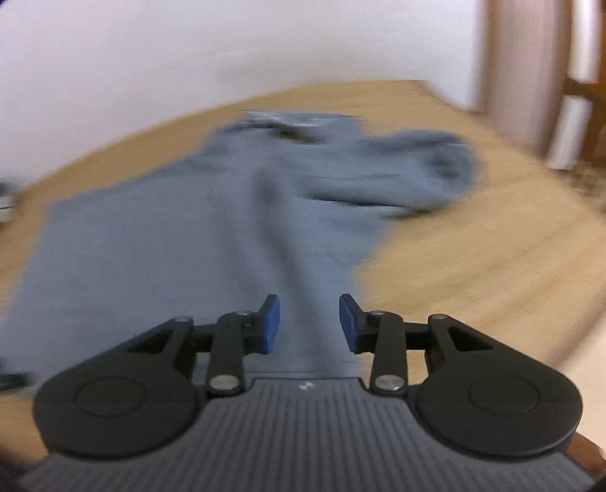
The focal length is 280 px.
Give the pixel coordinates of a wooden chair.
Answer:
[595, 123]

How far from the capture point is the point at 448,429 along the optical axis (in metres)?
0.045

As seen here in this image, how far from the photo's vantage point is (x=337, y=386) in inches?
2.38

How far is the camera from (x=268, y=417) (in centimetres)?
5.2

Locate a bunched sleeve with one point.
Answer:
(416, 178)

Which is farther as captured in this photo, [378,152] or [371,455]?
[378,152]

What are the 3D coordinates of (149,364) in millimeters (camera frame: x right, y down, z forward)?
(-42, 27, 61)

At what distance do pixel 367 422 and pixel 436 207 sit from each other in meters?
0.276

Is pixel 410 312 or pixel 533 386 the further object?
pixel 410 312

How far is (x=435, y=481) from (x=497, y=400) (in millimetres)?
26

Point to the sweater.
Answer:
(170, 246)

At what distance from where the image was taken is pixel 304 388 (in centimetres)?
6.0

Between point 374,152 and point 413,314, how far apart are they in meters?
0.214

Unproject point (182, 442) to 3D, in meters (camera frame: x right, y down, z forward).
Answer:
(-0.025, 0.036, 0.043)

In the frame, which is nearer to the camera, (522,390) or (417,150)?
(522,390)

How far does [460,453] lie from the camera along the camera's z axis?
4.0 centimetres

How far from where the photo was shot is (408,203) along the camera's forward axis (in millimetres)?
274

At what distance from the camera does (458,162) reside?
0.999 feet

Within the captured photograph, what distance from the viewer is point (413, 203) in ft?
0.899
